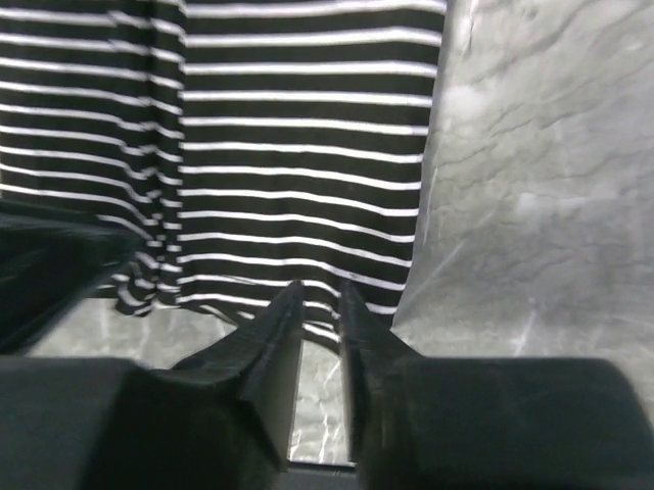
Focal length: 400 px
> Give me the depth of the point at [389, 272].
~16.4 cm
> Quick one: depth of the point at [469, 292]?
~16.4 cm
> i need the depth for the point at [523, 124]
~13.9 cm
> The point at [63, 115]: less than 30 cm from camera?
yes
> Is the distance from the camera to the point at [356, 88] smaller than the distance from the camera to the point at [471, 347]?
yes
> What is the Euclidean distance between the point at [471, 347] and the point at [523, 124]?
~9.2 cm
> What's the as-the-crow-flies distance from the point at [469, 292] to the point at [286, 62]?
~11.5 cm
